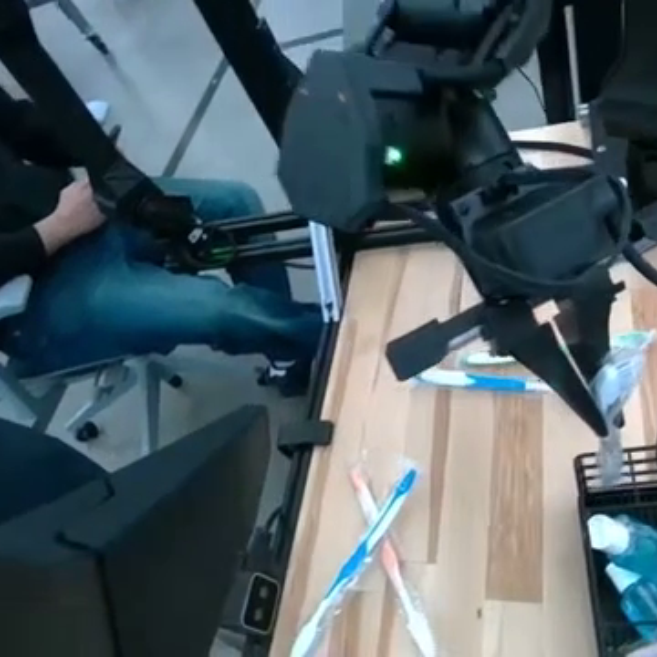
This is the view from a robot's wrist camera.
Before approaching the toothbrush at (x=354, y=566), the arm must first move 2.3 inches to the left and 12.4 inches down.
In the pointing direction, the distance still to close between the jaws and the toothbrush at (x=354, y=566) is 12.3 inches.
